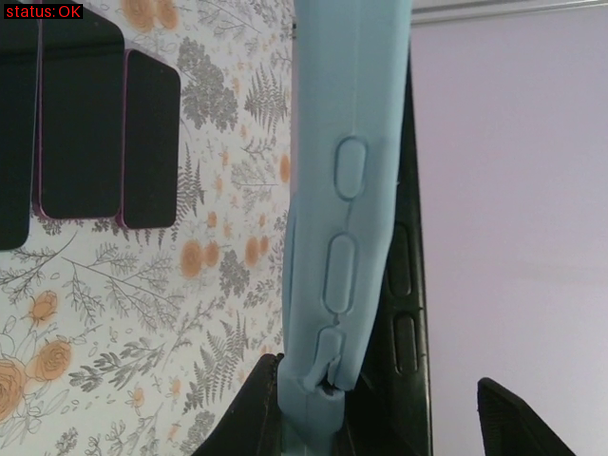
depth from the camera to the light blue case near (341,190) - 5.0 centimetres
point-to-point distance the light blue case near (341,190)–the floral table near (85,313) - 31.2 centimetres
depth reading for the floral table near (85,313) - 30.4 centimetres
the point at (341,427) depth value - 6.7 centimetres
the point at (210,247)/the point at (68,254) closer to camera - the point at (68,254)
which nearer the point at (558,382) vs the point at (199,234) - the point at (199,234)
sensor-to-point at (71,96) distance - 27.4 centimetres
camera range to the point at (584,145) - 62.3 centimetres
